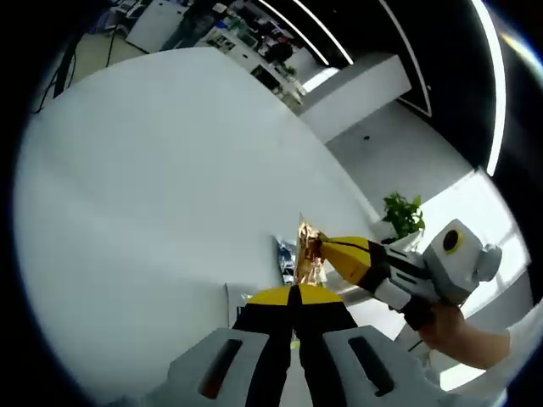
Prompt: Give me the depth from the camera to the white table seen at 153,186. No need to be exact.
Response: 14 cm.

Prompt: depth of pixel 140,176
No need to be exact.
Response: 13 cm.

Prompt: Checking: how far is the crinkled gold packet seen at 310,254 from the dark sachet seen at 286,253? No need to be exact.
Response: 10 cm.

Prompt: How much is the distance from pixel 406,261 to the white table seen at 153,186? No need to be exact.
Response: 27 cm.

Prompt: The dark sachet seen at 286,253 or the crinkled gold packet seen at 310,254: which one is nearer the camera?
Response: The crinkled gold packet.

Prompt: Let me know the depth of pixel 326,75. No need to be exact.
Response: 424 cm.

